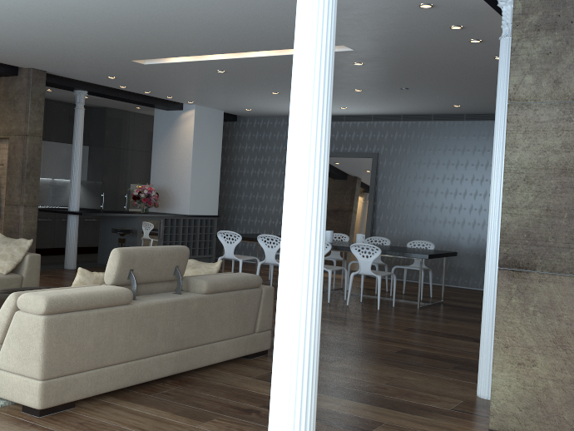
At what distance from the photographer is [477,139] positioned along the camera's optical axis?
505 inches

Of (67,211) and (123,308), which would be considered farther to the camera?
(67,211)

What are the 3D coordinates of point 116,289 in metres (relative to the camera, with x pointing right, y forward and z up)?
(-1.11, 4.73, -0.48)

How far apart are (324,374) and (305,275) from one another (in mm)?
3146

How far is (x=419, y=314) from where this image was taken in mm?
9441

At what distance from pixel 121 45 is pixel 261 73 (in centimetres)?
216

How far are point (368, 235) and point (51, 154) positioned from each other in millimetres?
6271

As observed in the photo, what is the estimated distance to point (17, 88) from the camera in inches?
410

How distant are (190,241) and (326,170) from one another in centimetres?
1122

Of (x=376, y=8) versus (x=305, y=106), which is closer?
(x=305, y=106)

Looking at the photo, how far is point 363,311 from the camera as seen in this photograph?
30.6 feet

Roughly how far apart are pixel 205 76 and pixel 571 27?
653cm

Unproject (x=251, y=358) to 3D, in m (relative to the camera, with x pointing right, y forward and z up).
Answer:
(-0.30, 6.16, -1.18)

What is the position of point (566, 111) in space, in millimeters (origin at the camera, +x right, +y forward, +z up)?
(1626, 4413, 606)

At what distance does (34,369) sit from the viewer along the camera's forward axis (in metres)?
4.20

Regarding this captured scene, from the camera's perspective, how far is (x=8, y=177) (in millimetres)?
10466

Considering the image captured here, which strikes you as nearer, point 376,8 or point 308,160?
point 308,160

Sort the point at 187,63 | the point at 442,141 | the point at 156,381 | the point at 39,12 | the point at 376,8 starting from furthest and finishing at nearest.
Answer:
the point at 442,141, the point at 187,63, the point at 39,12, the point at 376,8, the point at 156,381

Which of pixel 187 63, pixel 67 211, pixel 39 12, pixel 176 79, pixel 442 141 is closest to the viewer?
pixel 39 12

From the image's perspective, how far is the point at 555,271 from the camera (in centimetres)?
444

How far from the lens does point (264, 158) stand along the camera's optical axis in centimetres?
1498

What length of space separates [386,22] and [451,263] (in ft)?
23.3

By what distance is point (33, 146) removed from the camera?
10372mm
